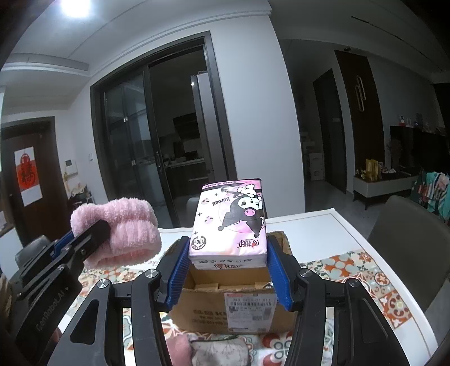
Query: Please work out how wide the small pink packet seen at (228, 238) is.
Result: 2.0 inches
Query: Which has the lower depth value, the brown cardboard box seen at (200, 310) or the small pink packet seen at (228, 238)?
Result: the small pink packet
